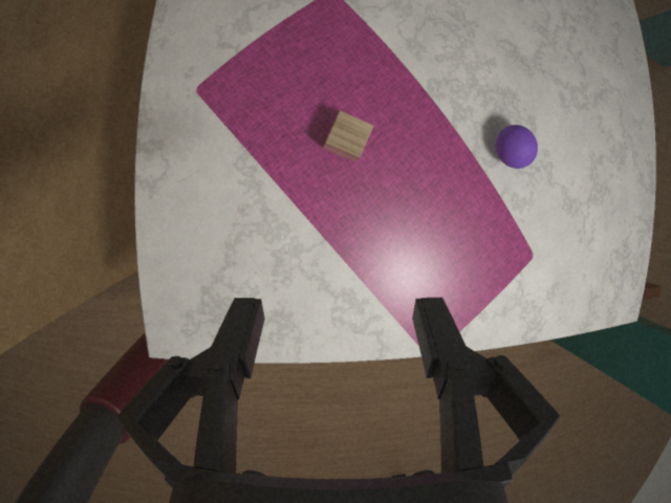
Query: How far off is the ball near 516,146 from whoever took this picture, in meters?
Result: 0.346 m
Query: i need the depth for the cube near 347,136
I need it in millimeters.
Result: 331 mm
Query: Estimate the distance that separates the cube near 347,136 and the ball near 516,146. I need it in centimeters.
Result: 20.2 cm
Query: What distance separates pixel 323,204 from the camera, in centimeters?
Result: 37.8 cm
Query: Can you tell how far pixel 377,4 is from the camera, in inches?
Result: 13.5 in
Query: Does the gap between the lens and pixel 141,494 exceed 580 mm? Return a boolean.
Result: true
